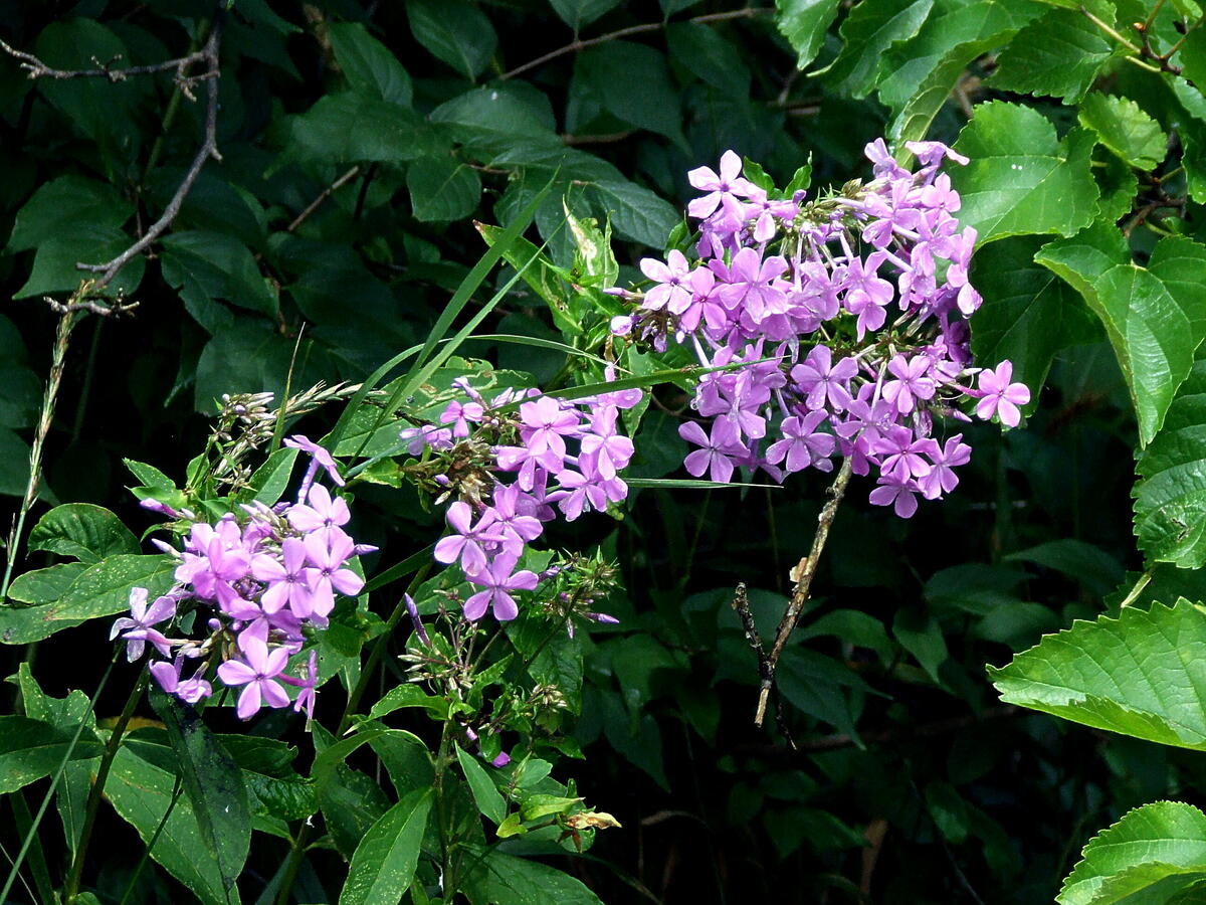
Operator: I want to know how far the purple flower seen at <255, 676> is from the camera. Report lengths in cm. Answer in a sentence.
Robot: The depth of the purple flower seen at <255, 676> is 53.3 cm.
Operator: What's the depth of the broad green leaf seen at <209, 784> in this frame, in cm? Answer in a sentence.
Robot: In camera coordinates, the broad green leaf seen at <209, 784> has a depth of 55.8 cm.
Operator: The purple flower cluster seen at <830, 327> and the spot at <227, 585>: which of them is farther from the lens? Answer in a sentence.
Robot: Of the purple flower cluster seen at <830, 327> and the spot at <227, 585>, the more remote from the camera is the purple flower cluster seen at <830, 327>.
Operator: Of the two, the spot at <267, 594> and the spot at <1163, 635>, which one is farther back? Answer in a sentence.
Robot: Depth comparison of the spot at <267, 594> and the spot at <1163, 635>: the farther is the spot at <1163, 635>.
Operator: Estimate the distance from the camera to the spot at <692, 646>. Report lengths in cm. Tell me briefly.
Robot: The spot at <692, 646> sits 89.8 cm from the camera.
